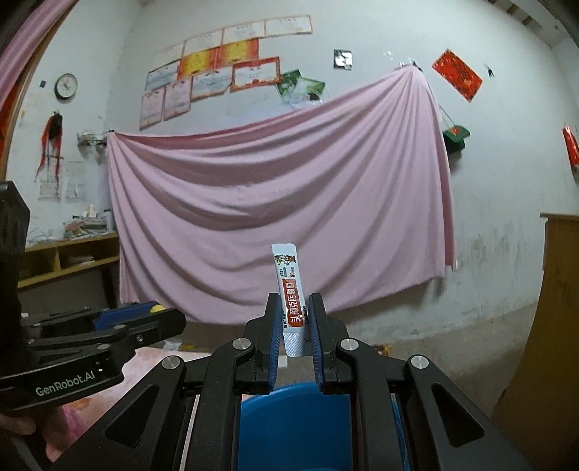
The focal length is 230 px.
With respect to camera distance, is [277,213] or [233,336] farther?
[233,336]

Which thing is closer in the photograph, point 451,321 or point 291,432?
point 291,432

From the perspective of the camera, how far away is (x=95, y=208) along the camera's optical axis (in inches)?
40.37

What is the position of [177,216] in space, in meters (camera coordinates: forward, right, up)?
(1.068, -0.565, 0.099)

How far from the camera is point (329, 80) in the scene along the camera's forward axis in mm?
996

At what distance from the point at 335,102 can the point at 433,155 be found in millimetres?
532

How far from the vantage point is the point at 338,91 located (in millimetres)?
997

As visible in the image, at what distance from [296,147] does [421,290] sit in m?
0.937

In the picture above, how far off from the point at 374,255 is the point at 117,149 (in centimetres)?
155.3

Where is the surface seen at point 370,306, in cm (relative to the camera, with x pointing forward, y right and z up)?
(106.3, 40.1, -35.1)

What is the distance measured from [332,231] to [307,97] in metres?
0.690

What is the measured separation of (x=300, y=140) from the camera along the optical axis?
991 millimetres

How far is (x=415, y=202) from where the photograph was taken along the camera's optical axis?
92.9 cm

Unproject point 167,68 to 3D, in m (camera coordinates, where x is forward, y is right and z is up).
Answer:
(1.074, -0.812, 1.115)

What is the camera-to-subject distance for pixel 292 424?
0.294m

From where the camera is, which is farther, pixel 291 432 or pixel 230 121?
pixel 230 121

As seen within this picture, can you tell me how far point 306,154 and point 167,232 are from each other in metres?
0.777

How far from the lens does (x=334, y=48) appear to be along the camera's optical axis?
0.970 metres

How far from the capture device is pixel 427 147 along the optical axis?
2.951 feet

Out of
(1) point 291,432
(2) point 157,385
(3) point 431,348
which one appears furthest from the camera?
(3) point 431,348

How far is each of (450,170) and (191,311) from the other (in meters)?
1.511

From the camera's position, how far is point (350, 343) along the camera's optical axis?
7.8cm

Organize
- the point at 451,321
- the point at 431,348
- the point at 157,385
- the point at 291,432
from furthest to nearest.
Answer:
the point at 451,321 > the point at 431,348 > the point at 291,432 > the point at 157,385
